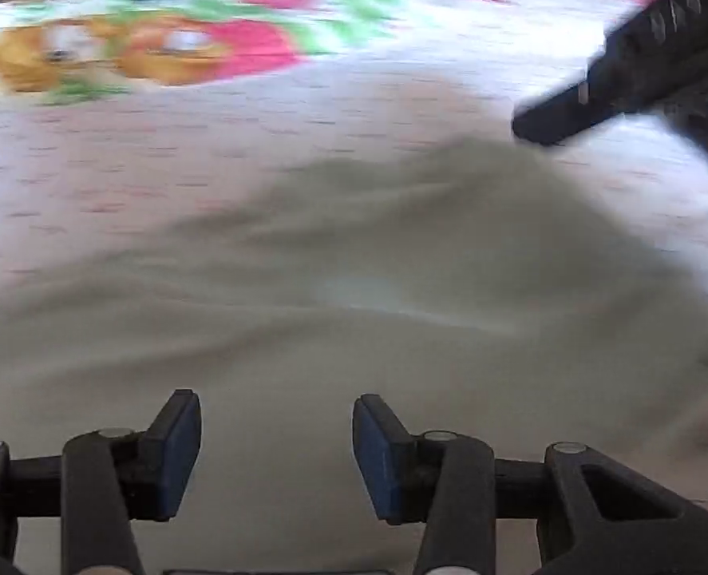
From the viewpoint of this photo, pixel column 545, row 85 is forty-eight centimetres away.
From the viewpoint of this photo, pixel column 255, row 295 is twenty-seven centimetres away.
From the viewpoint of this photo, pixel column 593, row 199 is thirty-three centimetres away.
